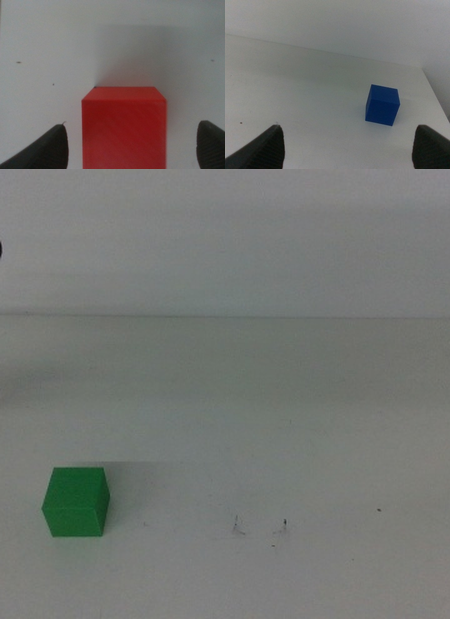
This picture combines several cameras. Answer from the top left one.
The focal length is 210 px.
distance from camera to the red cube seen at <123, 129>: 4.9 inches
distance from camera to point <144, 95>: 5.4 inches
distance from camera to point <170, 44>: 6.4 inches
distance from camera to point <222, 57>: 6.4 inches
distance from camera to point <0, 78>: 7.1 inches
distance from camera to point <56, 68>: 6.9 inches
